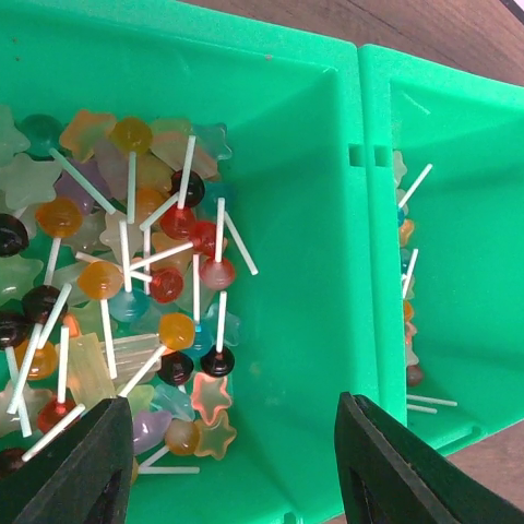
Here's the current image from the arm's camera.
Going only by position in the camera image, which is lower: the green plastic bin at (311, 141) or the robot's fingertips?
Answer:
the robot's fingertips
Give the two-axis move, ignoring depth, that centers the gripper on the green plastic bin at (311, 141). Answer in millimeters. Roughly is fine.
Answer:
right: 25 mm, up: 50 mm
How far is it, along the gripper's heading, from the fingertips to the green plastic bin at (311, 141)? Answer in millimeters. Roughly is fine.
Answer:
70 mm
